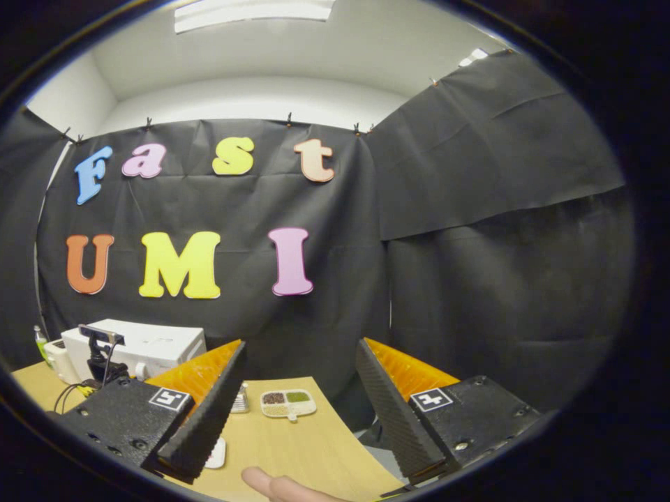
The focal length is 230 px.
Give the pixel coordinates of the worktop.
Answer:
(294, 445)

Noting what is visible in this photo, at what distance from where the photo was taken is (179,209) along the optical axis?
777mm

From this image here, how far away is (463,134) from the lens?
66.3cm

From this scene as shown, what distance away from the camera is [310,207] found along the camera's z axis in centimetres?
98.7

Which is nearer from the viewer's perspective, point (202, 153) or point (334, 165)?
point (202, 153)

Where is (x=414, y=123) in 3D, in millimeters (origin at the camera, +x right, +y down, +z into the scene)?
(417, -685, 876)

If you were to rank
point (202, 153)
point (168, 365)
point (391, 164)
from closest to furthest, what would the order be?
point (168, 365) → point (202, 153) → point (391, 164)

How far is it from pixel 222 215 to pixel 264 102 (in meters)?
0.962

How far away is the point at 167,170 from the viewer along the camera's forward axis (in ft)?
2.505

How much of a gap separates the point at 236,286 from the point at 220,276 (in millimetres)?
78

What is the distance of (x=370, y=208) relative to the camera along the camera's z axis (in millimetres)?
1094

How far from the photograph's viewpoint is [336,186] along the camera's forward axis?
1.043m

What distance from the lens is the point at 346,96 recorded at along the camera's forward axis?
1.545 m

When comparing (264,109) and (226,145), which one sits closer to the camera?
(226,145)

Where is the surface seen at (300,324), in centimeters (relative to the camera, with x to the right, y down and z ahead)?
(-13.6, 34.9, 88.9)

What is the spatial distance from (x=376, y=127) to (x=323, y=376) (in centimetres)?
150.7

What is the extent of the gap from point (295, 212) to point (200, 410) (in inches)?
37.47

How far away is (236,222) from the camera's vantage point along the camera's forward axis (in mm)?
869
